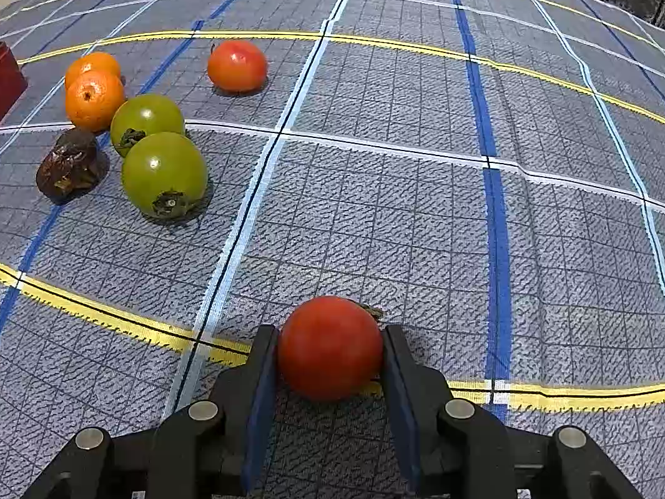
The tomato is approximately 30 millimeters in width.
